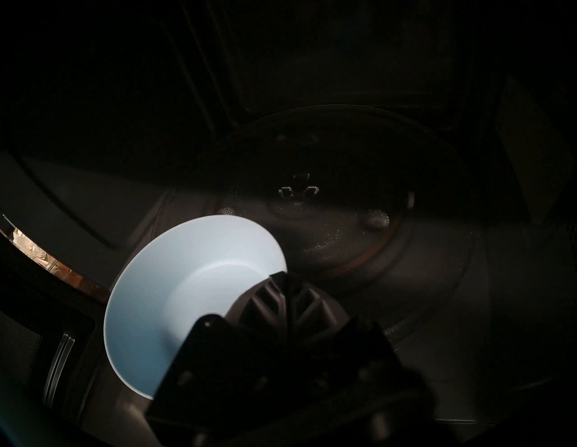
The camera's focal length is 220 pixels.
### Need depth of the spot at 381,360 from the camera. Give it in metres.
Depth: 0.057 metres.

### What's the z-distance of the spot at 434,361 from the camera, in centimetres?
I'd estimate 11.8 centimetres.

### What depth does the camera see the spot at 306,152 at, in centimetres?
Maybe 27.0 centimetres.

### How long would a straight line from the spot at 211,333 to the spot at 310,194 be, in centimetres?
Around 17.5 centimetres, point to point.

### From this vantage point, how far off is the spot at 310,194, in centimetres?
Looks like 22.5 centimetres.

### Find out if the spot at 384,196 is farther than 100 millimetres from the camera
yes

